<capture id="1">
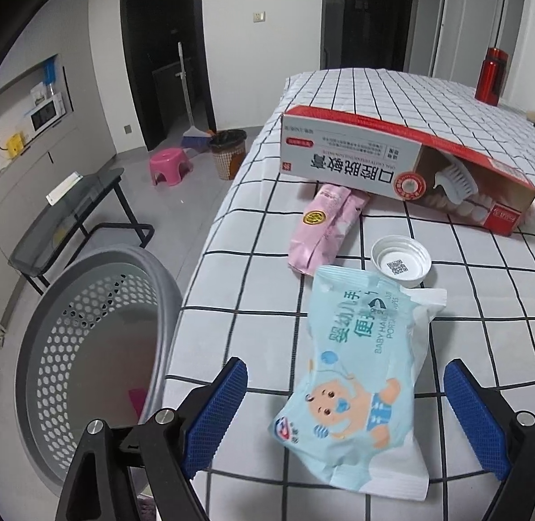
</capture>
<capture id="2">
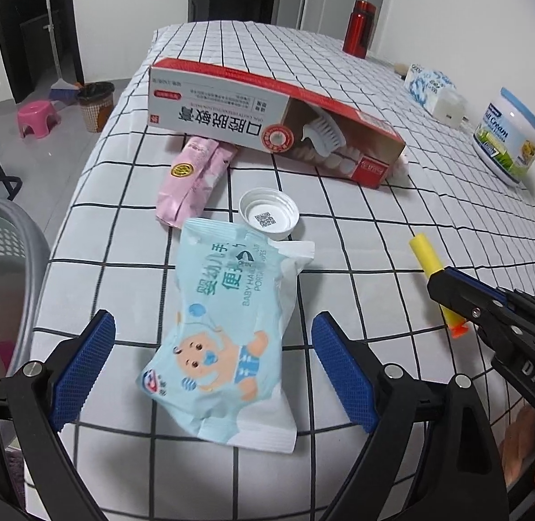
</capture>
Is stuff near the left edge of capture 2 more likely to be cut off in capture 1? No.
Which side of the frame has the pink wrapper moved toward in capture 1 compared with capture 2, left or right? Right.
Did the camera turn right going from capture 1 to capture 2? Yes.
